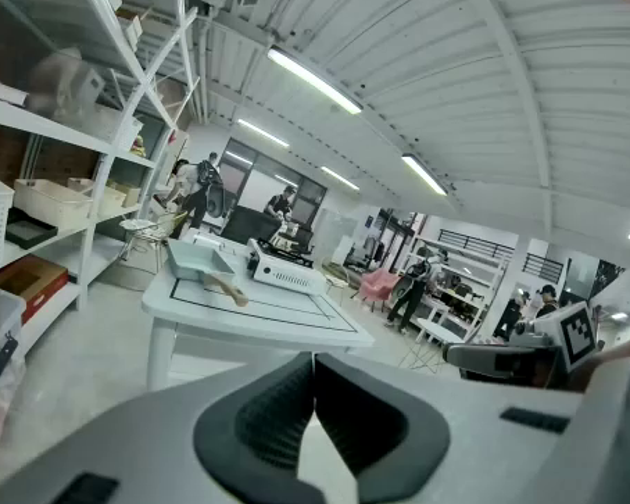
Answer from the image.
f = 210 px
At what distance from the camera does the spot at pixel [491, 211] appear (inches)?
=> 140.1
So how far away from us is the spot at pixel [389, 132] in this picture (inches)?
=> 108.4
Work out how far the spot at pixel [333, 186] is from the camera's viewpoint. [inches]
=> 194.7
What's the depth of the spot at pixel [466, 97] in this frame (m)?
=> 1.606
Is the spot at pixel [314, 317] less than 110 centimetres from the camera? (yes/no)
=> yes
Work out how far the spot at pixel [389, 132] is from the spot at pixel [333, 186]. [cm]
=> 228.8
